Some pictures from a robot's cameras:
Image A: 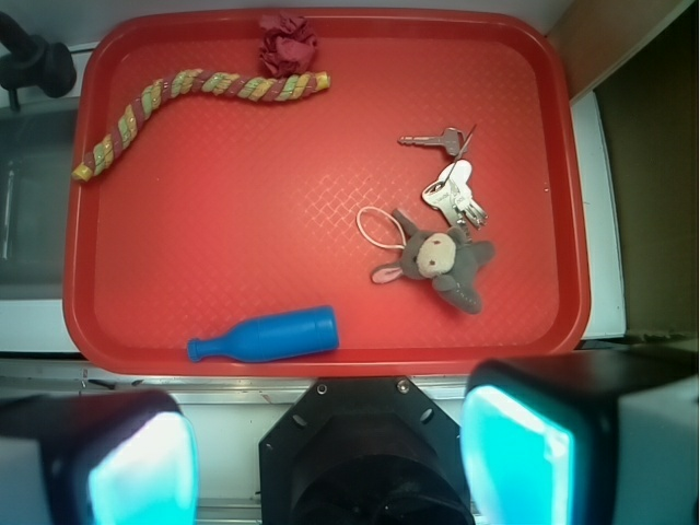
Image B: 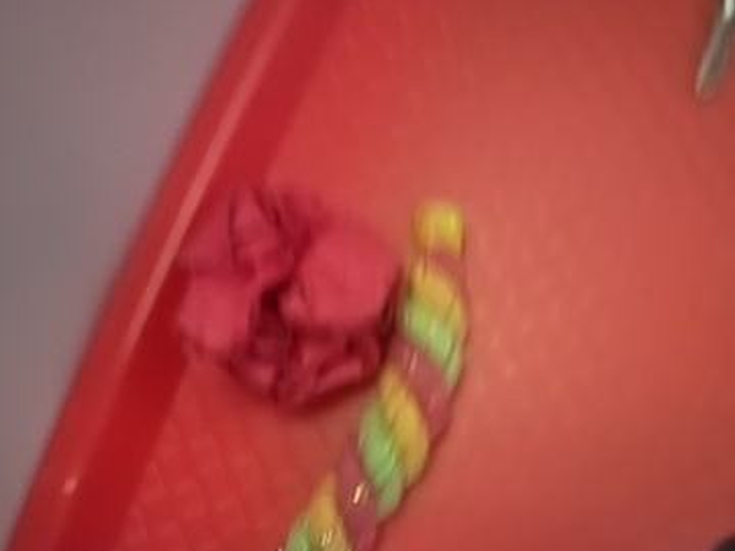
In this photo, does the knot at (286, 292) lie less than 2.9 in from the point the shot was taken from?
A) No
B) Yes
A
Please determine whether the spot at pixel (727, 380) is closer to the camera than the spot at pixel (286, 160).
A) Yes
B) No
A
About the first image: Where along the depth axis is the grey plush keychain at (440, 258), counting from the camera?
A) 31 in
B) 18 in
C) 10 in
C
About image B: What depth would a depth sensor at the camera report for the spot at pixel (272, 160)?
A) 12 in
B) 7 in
B
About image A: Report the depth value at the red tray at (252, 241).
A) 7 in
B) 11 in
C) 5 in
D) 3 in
B
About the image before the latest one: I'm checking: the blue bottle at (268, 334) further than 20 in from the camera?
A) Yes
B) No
B
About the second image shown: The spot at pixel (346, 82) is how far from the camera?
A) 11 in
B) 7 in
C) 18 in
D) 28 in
B
